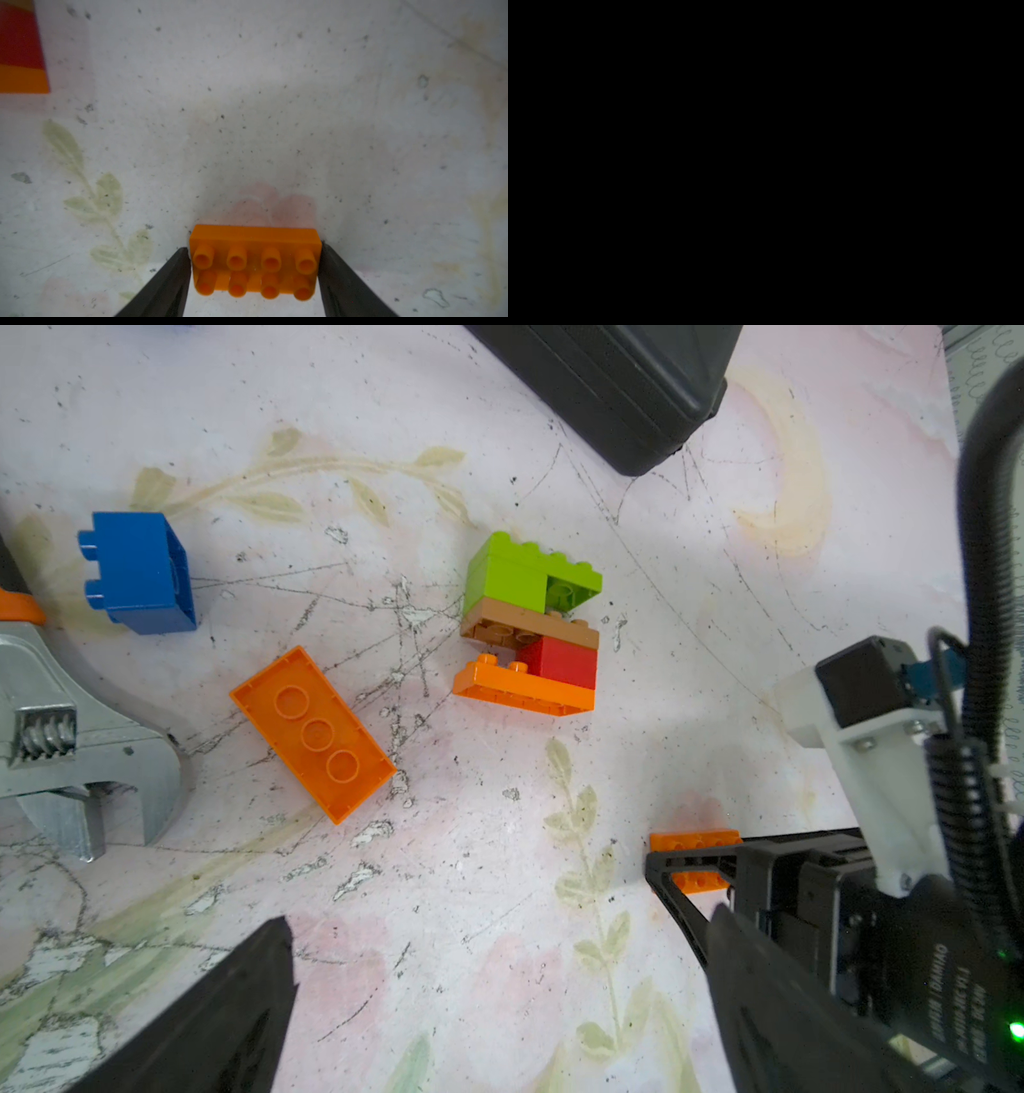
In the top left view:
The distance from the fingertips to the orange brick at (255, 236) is 0.015 metres.
